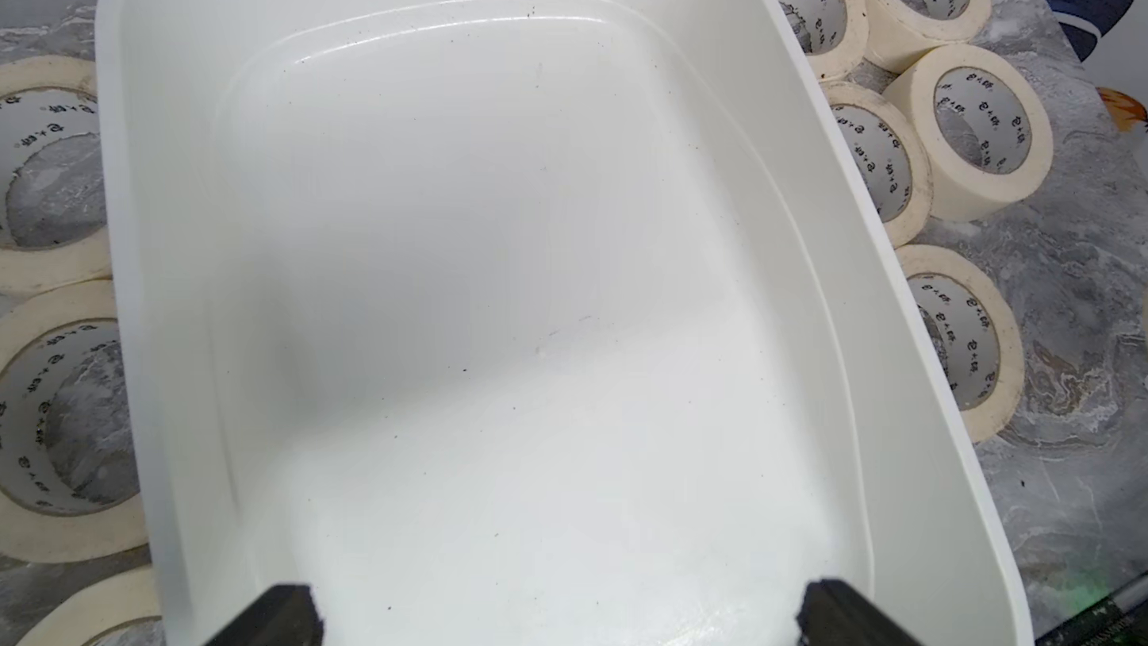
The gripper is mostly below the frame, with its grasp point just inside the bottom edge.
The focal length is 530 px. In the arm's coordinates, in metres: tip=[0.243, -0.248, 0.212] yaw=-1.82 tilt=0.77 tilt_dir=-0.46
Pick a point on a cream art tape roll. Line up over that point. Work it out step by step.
Cream art tape roll: pixel (24, 107)
Going straight down, the gripper lands at: (484, 528)
Offset right in the picture ≈ -0.237 m
Offset up in the picture ≈ 0.188 m
Picture right, in the arm's axes = (cos(yaw), sin(yaw)) = (cos(-1.82), sin(-1.82)) = (-0.247, -0.969)
Picture up, in the arm's axes = (-sin(yaw), cos(yaw)) = (0.969, -0.247)
Move = offset right × picture right + offset up × picture up = -0.237 × (-0.247, -0.969) + 0.188 × (0.969, -0.247) = (0.241, 0.183) m
Target = tip + move = (0.243, -0.248) + (0.241, 0.183) = (0.484, -0.065) m
Length of the move = √(0.241² + 0.183²) = 0.303 m
Lined up before the move (within 0.02 m)? 0.303 ≥ 0.02, so no
